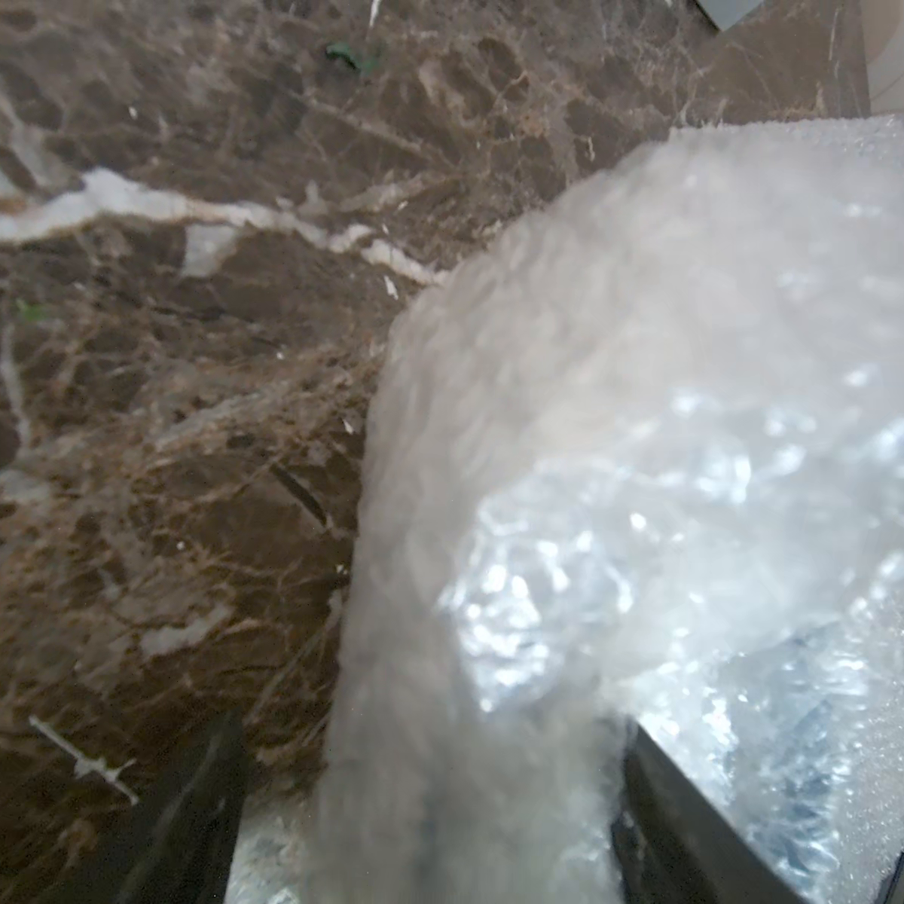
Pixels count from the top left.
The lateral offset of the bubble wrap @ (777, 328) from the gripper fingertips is 4.4 cm right.
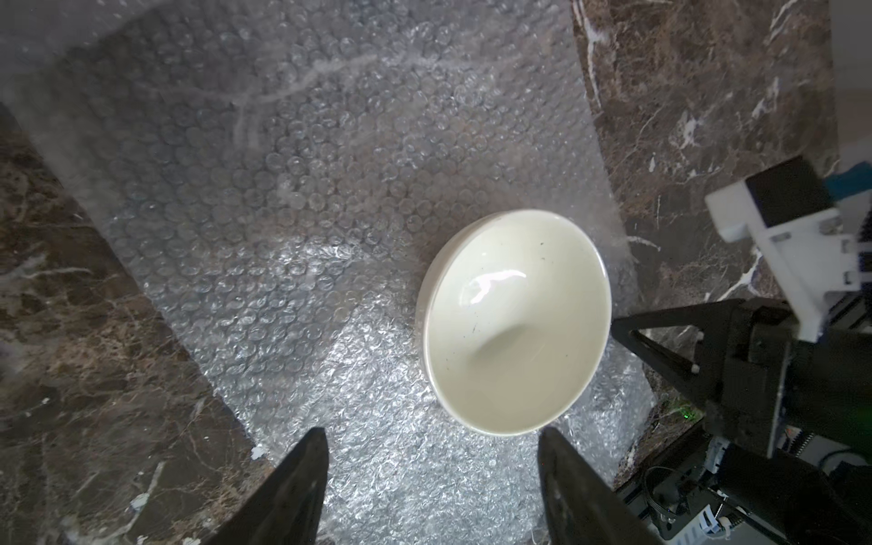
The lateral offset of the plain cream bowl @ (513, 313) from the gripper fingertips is 5.6 cm right.
